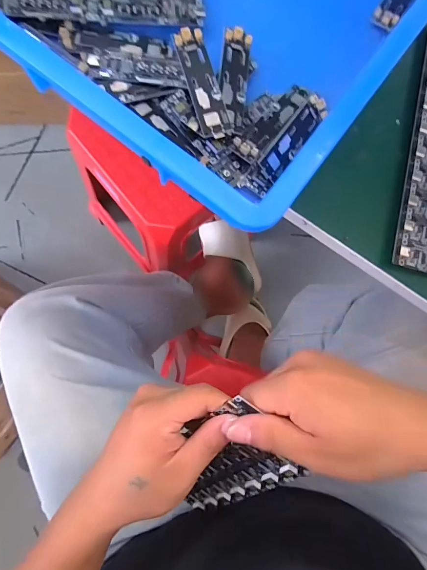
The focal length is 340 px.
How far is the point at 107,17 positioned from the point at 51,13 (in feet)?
0.14

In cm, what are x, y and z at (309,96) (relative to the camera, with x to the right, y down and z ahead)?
(8.3, -16.1, 29.5)

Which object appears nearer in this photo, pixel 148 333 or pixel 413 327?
pixel 413 327

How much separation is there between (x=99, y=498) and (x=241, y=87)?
1.110 ft

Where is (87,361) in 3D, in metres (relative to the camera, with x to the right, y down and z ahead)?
(-0.169, 0.103, 0.460)

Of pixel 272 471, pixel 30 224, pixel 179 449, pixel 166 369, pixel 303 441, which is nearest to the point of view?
pixel 303 441

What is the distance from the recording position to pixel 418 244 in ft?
0.97

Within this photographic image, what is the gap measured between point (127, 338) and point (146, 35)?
0.38 metres

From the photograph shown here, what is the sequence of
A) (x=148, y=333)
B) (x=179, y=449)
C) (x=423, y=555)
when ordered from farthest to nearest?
(x=148, y=333) → (x=423, y=555) → (x=179, y=449)

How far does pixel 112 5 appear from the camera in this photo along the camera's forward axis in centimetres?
28.5

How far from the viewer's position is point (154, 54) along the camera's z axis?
28.8 cm

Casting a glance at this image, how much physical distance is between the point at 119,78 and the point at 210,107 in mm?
81

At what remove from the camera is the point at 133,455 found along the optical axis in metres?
0.24

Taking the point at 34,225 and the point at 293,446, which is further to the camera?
the point at 34,225

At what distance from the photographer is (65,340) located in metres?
0.46

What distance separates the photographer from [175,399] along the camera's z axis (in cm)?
24.6

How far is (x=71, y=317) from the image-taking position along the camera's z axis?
480 mm

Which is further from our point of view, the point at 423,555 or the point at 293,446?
the point at 423,555

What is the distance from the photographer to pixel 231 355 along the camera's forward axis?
0.81 metres

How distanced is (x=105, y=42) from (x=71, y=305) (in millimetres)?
328

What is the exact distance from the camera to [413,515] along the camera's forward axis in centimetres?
37.9

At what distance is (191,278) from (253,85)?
552mm

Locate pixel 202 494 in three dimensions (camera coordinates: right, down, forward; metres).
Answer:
(-0.011, 0.209, 0.340)
